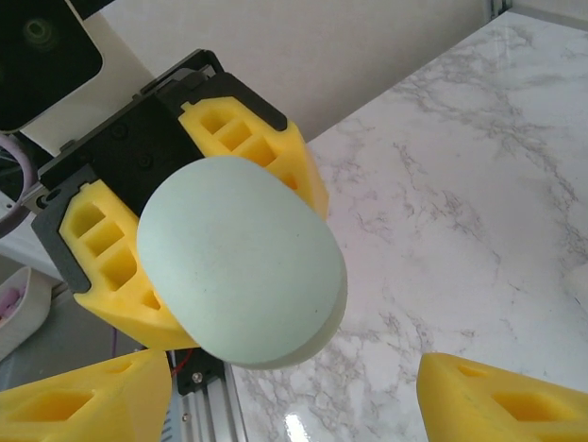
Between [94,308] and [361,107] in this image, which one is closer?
[94,308]

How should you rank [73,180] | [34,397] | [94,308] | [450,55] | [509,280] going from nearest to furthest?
[34,397] < [94,308] < [73,180] < [509,280] < [450,55]

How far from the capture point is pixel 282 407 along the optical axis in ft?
1.411

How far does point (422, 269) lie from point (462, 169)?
0.165 meters

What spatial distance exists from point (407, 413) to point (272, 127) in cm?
35.4

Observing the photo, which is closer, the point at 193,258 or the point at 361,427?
the point at 193,258

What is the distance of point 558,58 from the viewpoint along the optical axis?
22.21 inches

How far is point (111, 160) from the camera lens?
14.4cm

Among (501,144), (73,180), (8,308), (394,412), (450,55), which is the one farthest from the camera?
(8,308)

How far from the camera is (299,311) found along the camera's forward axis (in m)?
0.078

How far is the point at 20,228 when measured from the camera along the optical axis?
1.306ft

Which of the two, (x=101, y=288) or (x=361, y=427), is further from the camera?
(x=361, y=427)

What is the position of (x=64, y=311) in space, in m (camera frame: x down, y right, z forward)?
(0.187, -0.476, 0.762)

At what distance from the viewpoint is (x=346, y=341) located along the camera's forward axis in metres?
0.444

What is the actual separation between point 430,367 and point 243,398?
16.91 inches

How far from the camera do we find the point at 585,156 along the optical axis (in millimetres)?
448

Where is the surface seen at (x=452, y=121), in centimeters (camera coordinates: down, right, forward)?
(-15.6, 24.9, 58.5)

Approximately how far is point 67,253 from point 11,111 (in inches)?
1.82

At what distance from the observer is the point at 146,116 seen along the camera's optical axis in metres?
0.145

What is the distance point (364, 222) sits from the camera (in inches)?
21.35

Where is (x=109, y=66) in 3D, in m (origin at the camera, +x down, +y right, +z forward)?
(-0.059, -0.070, 0.141)

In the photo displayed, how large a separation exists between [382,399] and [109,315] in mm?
357

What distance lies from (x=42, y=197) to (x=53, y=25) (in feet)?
0.209
